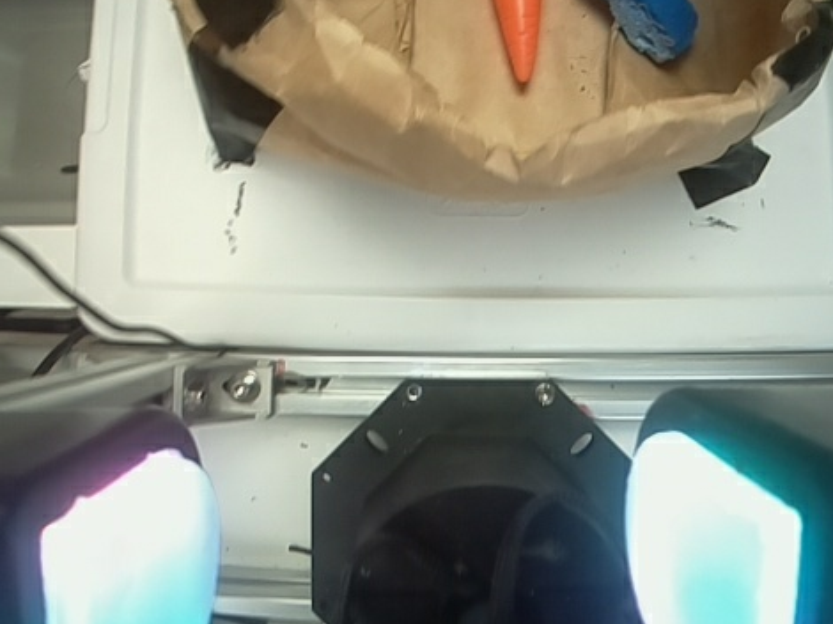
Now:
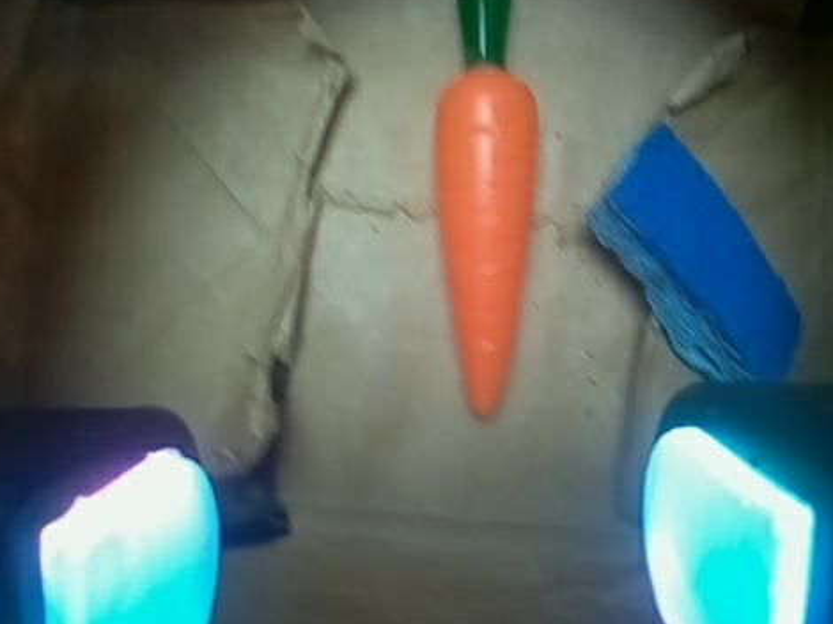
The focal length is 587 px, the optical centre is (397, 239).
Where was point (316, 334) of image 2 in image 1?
[420, 51]
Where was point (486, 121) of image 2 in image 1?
out of view
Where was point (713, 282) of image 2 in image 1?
out of view
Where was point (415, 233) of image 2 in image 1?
out of view
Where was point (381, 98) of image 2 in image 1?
out of view
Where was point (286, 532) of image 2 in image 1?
hidden
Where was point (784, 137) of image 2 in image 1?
out of view
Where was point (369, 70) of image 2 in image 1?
out of view
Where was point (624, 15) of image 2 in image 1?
out of view
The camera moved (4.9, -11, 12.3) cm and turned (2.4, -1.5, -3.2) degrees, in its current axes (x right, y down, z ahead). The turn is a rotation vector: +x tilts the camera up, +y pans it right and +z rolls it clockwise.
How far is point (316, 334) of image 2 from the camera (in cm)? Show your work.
Same point in image 1: (420, 51)
Lens distortion: small
Corrected for the turn = (420, 51) rotated by (-2.4, 1.5, 3.2) degrees = (445, 79)
Parallax in y = 79 − 334 = -255 px
Pixels from centre = 79 − 239 = -160 px
Depth = (focal length × move down − pixels from centre × move ahead) ÷ parallax = (587 × (-11) − (-160) × 12.3) ÷ (-255) = (-6457 − (-1968)) ÷ (-255) = -4489 ÷ (-255) = 17.6 cm
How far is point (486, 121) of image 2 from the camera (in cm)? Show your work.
Same point in image 1: out of view, so can't triangulate
Depth ≈ 16.0 cm
